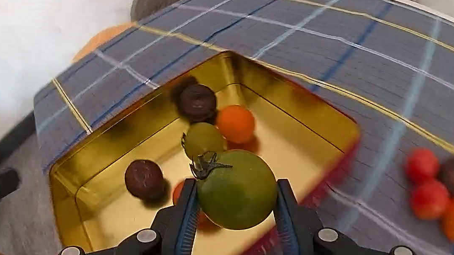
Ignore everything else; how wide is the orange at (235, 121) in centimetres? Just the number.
3.3
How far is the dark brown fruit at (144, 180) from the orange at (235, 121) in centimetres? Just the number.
9.6
